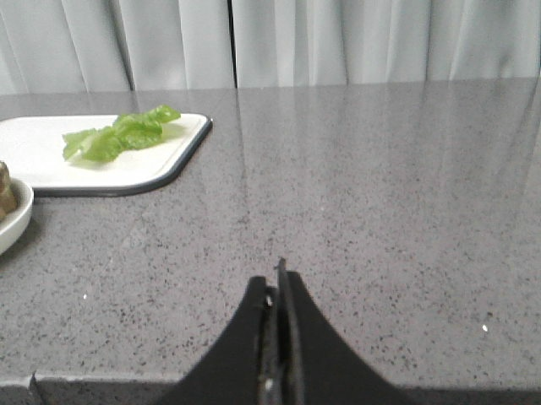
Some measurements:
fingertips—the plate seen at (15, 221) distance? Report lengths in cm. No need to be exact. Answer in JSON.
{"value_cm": 26}
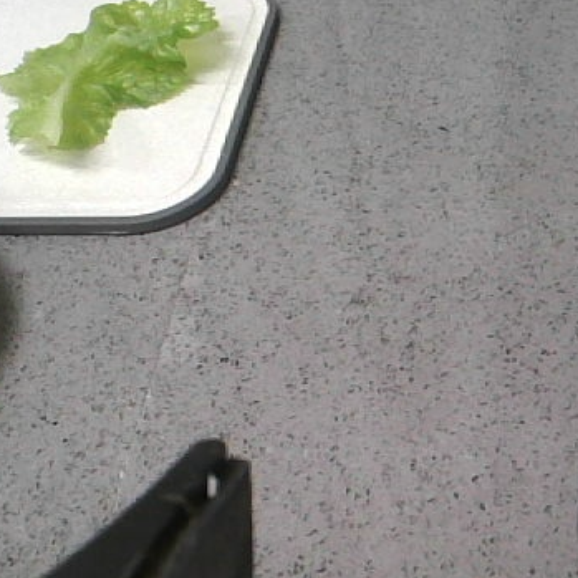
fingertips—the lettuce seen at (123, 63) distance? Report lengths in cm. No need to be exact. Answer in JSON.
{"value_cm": 42}
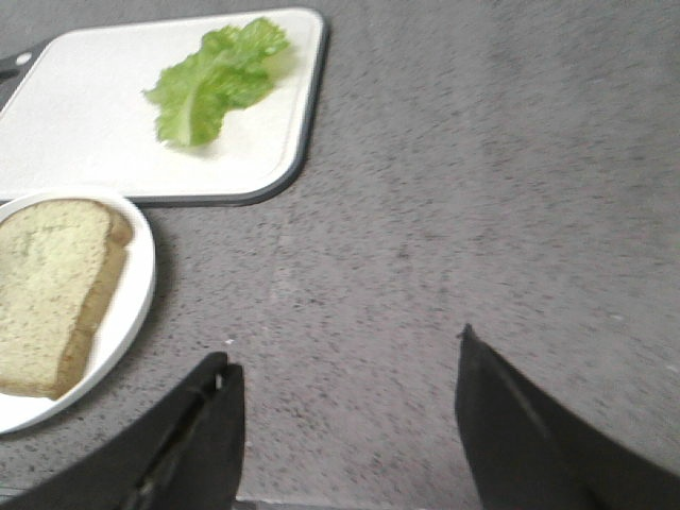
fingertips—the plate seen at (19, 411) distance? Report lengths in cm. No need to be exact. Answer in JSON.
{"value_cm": 28}
